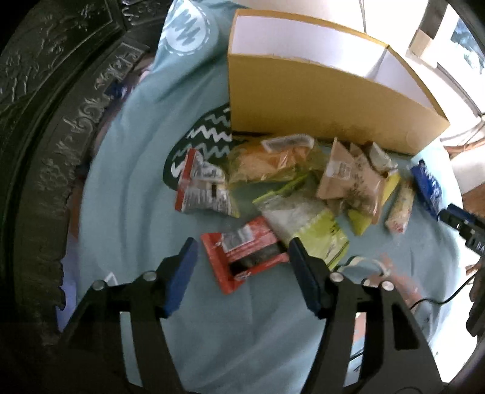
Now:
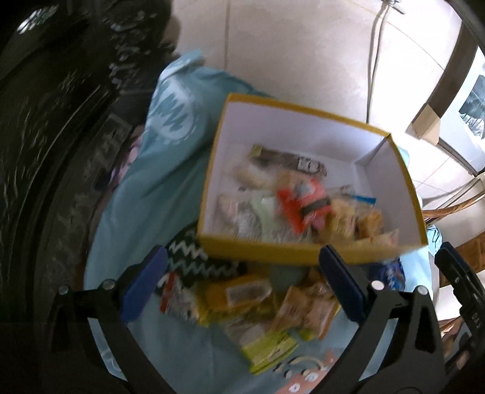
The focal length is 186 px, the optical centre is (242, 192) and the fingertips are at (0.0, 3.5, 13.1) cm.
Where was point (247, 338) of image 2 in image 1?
[295, 221]
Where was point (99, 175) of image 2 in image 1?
[112, 84]
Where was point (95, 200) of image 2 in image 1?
[106, 102]
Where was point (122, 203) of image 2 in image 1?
[134, 107]
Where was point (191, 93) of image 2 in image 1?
[202, 10]
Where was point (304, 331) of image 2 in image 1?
[355, 210]
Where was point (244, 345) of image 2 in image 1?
[294, 231]
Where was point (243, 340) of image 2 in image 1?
[292, 223]
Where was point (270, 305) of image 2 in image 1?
[313, 175]
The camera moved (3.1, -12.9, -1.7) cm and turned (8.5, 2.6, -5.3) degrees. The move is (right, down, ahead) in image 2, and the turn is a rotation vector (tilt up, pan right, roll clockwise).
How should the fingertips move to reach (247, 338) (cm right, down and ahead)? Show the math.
Match in image 1: (295, 221)
Lens distortion: too large to triangulate
Depth: about 18.5 cm
Right of the camera: about 0.6 cm
Down from the camera: about 18.7 cm
Offset = (right, down, depth) - fingertips = (0.6, 18.7, 18.5) - (0.0, 3.5, 13.1) = (0.6, 15.2, 5.4) cm
Would closing now pinch that exact spot? no
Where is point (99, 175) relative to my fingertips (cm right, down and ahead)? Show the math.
Match in image 1: (112, 84)
Lens distortion: too large to triangulate
Depth: about 23.1 cm
Right of the camera: about -22.8 cm
Down from the camera: about -2.8 cm
Offset = (right, down, depth) - fingertips = (-22.8, -2.8, 23.1) - (0.0, 3.5, 13.1) = (-22.8, -6.3, 10.0) cm
Would closing now pinch that exact spot? no
